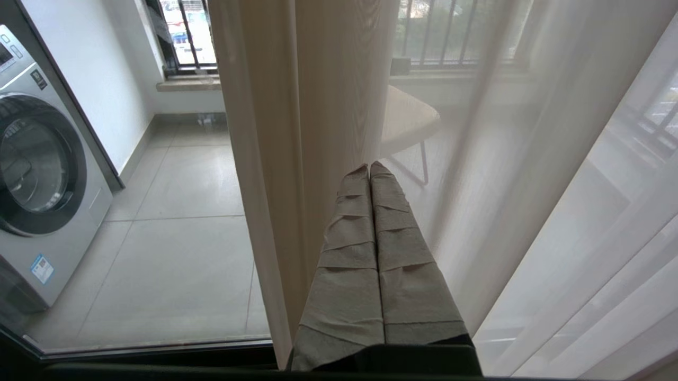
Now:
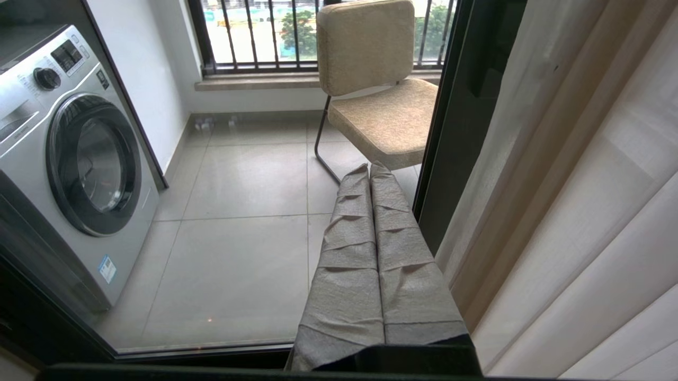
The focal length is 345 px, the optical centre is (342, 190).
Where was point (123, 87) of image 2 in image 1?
[68, 87]
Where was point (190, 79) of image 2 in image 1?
[152, 79]
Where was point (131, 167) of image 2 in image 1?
[73, 168]
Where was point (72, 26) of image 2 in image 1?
[3, 26]
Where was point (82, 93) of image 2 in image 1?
[11, 93]
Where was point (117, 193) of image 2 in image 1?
[57, 194]
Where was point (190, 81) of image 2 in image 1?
[152, 81]
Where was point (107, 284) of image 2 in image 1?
[42, 284]
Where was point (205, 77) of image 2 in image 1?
[168, 78]
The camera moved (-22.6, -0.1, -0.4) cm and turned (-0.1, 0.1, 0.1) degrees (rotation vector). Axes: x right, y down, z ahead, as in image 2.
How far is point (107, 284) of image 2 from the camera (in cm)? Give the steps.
Same point in image 1: (42, 284)
Lens distortion: too large to triangulate
Depth ≈ 116.2 cm
